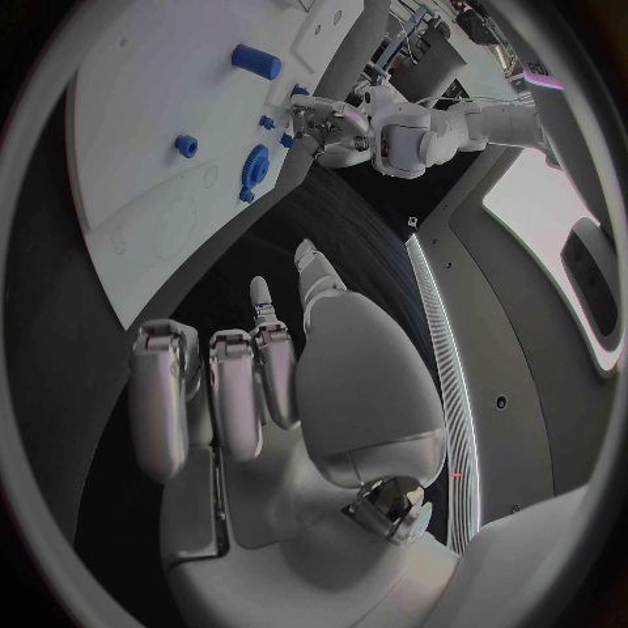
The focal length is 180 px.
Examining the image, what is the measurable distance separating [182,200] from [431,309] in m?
2.099

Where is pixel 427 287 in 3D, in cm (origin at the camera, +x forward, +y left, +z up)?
(183.6, -142.6, 25.9)

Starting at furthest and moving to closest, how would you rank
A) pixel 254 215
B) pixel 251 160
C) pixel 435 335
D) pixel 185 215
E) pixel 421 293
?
pixel 421 293, pixel 435 335, pixel 254 215, pixel 251 160, pixel 185 215

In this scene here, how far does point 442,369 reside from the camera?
1.239 meters

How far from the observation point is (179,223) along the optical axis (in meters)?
0.150

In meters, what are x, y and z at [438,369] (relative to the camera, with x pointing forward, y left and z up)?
(1.276, -1.147, -0.395)

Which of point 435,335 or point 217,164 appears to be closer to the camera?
point 217,164

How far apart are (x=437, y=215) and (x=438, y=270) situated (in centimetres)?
104.5

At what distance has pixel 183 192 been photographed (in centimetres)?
13.3

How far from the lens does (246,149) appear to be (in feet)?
0.635

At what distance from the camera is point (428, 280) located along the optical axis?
186.2 centimetres

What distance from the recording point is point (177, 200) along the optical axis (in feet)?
0.426

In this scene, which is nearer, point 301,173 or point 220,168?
point 220,168

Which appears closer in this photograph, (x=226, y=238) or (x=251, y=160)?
(x=251, y=160)

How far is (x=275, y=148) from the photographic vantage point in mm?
271

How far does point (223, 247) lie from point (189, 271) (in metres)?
0.101

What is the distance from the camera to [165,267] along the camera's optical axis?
0.160 m

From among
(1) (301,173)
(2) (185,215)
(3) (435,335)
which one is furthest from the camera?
(3) (435,335)

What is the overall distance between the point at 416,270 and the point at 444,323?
889mm

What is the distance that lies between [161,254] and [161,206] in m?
0.047

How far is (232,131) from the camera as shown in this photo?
0.142 meters

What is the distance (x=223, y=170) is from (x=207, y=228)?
2.72 inches

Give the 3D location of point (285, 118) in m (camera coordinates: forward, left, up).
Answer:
(0.229, 0.040, 0.269)
